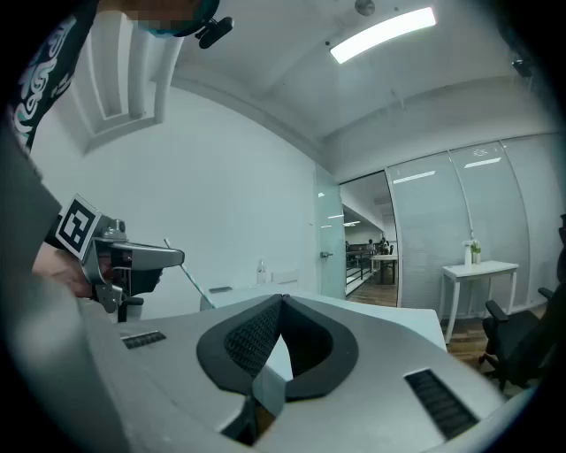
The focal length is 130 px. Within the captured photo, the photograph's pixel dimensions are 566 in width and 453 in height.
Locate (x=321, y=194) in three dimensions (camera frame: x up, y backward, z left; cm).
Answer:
(46.4, -188.2, -54.7)

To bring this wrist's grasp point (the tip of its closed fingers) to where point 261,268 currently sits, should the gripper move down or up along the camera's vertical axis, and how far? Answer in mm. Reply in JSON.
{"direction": "down", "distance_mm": 308}

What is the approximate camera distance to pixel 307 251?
1.602 meters

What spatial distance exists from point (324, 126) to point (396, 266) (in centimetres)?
391.5

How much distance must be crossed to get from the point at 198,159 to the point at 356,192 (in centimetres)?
292.8

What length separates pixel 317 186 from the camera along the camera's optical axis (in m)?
1.917

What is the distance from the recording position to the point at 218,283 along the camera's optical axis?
89.5 centimetres

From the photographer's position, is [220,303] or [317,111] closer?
[220,303]

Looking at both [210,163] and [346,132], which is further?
[346,132]

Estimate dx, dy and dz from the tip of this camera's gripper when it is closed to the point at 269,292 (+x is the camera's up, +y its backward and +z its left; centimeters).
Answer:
(-42.3, -79.7, 9.7)

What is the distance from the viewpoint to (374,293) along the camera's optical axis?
8.178ft

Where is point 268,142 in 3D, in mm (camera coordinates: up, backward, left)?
(994, -1429, 182)

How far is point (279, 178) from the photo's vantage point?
1.462m

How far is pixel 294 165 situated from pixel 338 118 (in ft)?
5.034

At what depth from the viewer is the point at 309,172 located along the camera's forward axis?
190.4 centimetres

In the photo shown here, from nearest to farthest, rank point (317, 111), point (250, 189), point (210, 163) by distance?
point (210, 163)
point (250, 189)
point (317, 111)

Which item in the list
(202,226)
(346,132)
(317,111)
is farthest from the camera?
(346,132)

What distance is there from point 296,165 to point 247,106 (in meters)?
1.052

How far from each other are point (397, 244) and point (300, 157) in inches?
75.22

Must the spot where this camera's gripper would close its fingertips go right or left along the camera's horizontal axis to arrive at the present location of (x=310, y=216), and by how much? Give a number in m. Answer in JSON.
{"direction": "right", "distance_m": 0.365}

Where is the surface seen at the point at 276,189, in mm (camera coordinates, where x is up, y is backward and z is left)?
(389, -1404, 80)

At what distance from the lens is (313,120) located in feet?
7.062

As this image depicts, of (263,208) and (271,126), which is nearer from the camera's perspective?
(263,208)

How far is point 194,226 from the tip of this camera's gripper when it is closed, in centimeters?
96.3

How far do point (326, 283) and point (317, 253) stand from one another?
1.409 feet

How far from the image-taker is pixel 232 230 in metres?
1.030

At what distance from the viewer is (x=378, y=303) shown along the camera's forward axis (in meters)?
2.002
